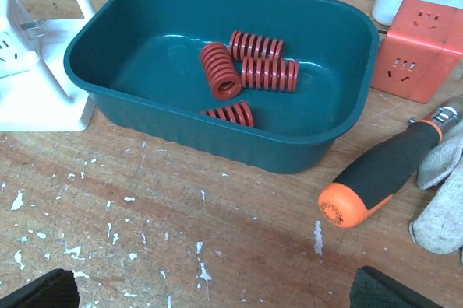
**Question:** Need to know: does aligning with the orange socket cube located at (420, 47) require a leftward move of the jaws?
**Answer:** no

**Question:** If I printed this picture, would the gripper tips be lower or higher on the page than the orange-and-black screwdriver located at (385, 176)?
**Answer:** lower

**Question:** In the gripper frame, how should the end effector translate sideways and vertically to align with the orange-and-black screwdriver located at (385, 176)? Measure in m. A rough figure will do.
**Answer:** 0.12 m right; 0.02 m down

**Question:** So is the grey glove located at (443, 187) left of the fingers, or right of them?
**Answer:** right

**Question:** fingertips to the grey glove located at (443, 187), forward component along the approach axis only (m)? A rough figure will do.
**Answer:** 0.12 m

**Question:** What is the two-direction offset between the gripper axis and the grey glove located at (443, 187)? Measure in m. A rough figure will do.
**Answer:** 0.16 m right; 0.03 m down

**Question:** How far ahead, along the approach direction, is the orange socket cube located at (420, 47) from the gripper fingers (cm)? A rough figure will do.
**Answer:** 20 cm

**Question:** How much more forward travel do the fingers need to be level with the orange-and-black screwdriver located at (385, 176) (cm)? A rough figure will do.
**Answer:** 12 cm

